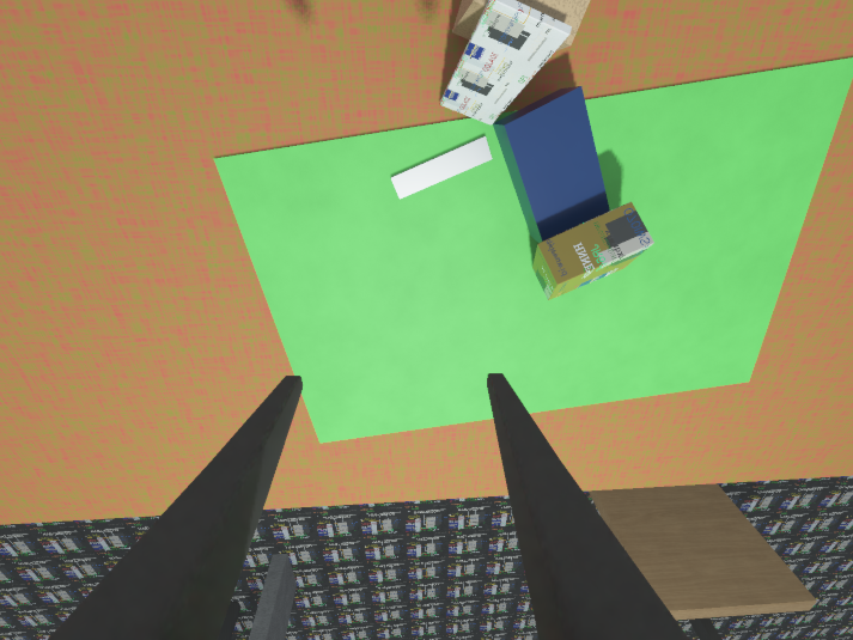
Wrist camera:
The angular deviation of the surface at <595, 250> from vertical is 51 deg.
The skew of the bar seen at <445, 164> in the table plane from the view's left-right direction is 22 deg.
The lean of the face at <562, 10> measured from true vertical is 90 deg.
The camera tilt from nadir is 29 deg.
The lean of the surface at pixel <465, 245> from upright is 90 deg.
